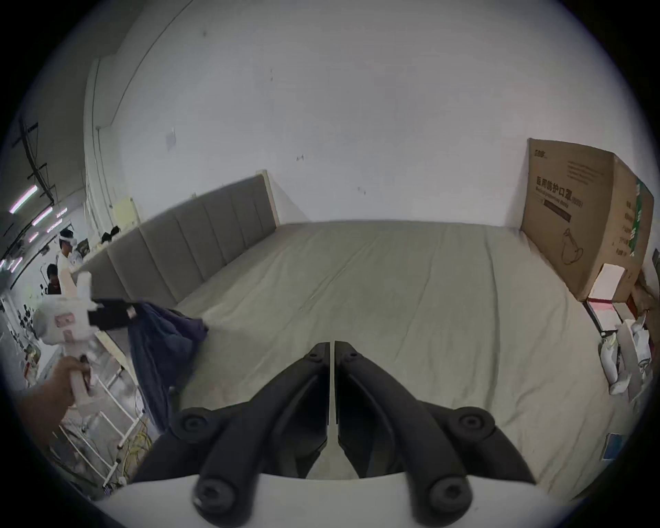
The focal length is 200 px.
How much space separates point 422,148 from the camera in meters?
0.763

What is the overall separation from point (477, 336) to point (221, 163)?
5.512 feet

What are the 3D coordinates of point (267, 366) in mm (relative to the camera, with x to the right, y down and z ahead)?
(-138, 226, 380)

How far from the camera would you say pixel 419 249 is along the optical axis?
697 mm

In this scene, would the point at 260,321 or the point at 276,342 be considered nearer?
the point at 276,342

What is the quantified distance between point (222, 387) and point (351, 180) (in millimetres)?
1038

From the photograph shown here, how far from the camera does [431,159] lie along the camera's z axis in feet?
2.547

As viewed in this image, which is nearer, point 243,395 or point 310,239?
point 243,395

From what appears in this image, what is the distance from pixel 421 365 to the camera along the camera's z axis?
32.2cm

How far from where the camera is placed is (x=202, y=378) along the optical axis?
355 mm

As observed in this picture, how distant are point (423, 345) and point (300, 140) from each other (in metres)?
1.102

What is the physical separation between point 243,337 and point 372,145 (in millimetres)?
981

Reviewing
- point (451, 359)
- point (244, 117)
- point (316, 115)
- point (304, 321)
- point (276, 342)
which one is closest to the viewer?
point (451, 359)

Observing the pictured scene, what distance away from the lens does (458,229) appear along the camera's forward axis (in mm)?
793

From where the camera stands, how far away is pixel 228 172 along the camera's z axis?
1201 mm

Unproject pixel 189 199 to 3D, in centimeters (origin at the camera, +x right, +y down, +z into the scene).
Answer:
(-60.6, -27.9, 67.4)

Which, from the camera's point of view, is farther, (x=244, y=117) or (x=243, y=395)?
(x=244, y=117)

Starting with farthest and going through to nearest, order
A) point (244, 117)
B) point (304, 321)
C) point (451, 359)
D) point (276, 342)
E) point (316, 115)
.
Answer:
1. point (244, 117)
2. point (316, 115)
3. point (304, 321)
4. point (276, 342)
5. point (451, 359)

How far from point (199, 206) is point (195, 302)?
419 millimetres

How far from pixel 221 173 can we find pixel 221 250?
0.773m

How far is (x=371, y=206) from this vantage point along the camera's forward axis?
1023 mm

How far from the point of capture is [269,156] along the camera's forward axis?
3.455 feet

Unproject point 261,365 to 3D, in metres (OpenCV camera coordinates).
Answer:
(-0.153, 0.227, 0.384)
